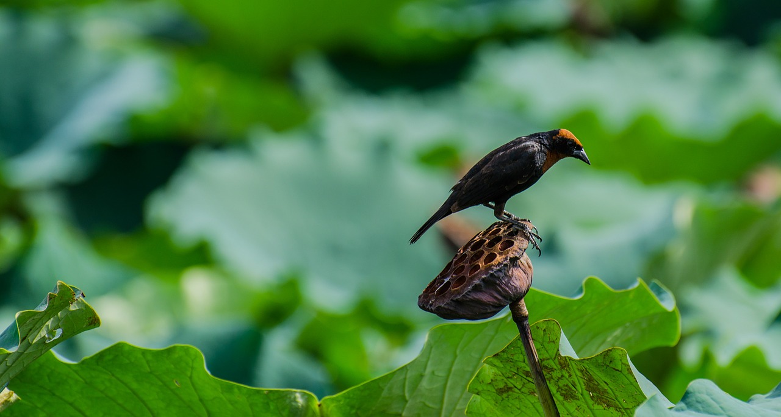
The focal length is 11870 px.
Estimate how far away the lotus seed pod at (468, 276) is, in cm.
873.8
